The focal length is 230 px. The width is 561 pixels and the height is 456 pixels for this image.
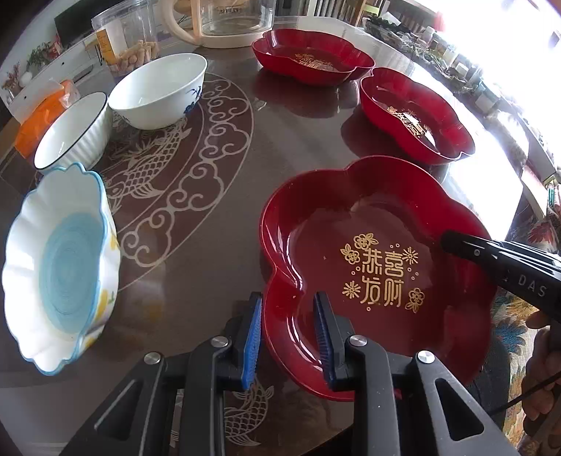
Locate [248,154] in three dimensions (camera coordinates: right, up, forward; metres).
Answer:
(-0.031, 0.070, 0.207)

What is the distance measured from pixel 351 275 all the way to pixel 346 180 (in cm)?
7.1

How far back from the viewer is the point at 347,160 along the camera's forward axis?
21.5 cm

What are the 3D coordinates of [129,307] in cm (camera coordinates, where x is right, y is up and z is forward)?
(-12.2, -6.2, 14.4)

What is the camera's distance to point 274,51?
28.2 cm

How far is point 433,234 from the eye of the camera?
0.540 feet

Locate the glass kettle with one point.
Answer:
[229,10]

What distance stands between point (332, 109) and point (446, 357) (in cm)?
28.7

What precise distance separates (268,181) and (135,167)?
141 millimetres

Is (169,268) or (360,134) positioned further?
(360,134)

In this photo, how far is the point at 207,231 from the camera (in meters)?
0.174

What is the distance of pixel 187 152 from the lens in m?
0.203

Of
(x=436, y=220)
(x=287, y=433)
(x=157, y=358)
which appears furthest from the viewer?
(x=436, y=220)

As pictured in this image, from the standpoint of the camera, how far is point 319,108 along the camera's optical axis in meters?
0.245

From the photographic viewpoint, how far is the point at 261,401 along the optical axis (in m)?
0.128

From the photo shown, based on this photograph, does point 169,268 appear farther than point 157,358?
Yes

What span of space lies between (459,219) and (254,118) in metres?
0.227

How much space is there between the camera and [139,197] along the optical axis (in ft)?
0.594
